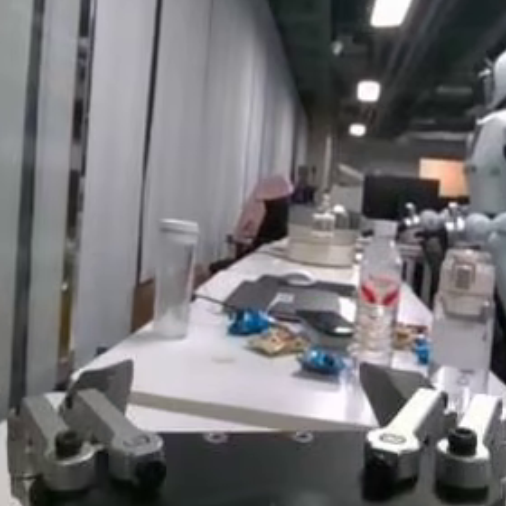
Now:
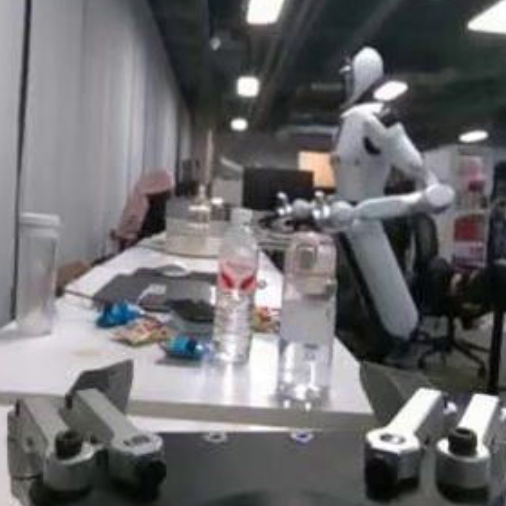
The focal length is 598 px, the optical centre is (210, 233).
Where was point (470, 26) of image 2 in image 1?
out of view
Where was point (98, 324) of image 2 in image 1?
[231, 331]
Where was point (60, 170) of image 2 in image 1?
[182, 175]
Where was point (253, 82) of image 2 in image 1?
[374, 86]
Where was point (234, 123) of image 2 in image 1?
[352, 129]
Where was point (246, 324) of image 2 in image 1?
[388, 341]
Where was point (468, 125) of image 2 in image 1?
out of view
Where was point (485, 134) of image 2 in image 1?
out of view
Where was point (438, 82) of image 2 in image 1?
out of view
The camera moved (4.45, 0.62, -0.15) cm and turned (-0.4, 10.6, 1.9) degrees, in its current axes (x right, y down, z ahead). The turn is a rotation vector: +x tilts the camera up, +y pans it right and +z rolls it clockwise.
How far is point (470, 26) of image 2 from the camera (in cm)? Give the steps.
In image 1: out of view, so can't triangulate
Estimated depth ≈ 685.7 cm
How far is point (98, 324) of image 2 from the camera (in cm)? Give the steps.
In image 1: (231, 331)
Lens distortion: small
Without the rotation = (231, 331) rotated by (0.4, -10.6, -1.9) degrees = (123, 329)
Disparity in x = 123 - 98 = 25 px
Pixels from centre = 123 - 210 = -87 px
Depth = (focal length * move right - pixels from centre * move ahead) / disparity = (598 * 4.45 - (-87) * (-0.15)) / 25 = (2661.1 - 13.05) / 25 = 2648.05 / 25 = 105.9 cm
